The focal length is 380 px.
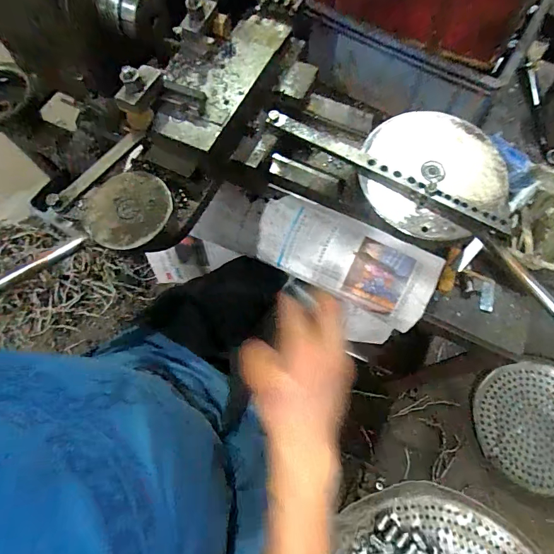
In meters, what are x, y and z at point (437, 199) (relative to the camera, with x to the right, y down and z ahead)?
(0.196, -0.095, 0.455)

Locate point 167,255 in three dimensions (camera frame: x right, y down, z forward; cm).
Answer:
(-23.1, -4.7, 81.9)

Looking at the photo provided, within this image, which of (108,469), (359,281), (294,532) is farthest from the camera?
(359,281)

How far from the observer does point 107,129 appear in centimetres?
68.8

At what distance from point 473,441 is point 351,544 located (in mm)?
830

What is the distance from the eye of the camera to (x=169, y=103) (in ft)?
1.469

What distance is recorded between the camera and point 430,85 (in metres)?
0.593

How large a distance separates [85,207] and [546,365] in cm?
133.0

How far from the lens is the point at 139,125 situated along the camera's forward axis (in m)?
0.455

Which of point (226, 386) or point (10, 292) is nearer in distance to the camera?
point (226, 386)

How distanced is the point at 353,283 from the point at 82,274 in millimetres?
1079

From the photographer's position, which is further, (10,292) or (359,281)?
(10,292)

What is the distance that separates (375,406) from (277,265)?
30.75 inches

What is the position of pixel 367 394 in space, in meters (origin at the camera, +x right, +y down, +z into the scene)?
(0.289, 0.370, 1.206)

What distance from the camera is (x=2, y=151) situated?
1630 mm

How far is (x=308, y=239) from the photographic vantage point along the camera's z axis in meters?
0.579

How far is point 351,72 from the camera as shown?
0.655m

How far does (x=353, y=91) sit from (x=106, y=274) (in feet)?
3.340

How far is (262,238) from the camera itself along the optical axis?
0.603m

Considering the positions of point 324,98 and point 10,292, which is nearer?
point 324,98

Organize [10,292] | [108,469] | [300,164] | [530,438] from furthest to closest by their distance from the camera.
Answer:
[10,292], [530,438], [300,164], [108,469]

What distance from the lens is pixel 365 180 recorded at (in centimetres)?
47.9

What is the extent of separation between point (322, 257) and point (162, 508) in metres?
0.386
